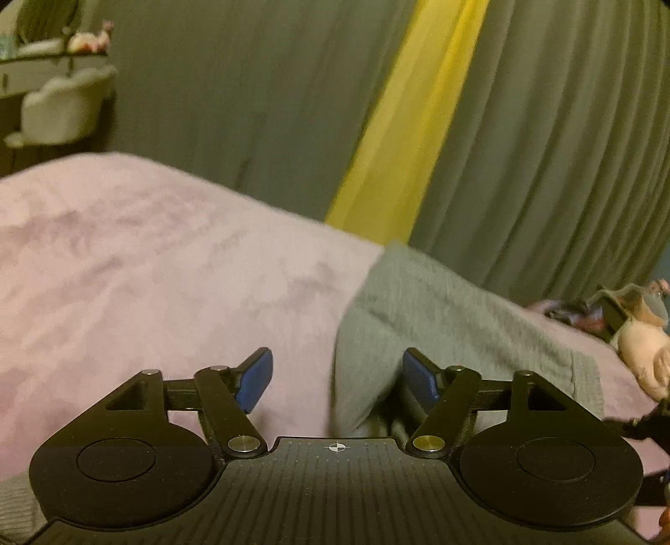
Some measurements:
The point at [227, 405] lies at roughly 77 millimeters from the camera.
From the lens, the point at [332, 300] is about 354 millimeters away.
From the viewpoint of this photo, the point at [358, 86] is 891 millimeters away.
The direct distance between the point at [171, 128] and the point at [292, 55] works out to 536 millimeters.
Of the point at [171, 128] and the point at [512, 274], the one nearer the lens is the point at [171, 128].
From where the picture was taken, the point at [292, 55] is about 846 millimeters away.
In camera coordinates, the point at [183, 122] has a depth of 967 millimeters.
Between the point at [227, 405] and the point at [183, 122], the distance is 1224 millimeters.
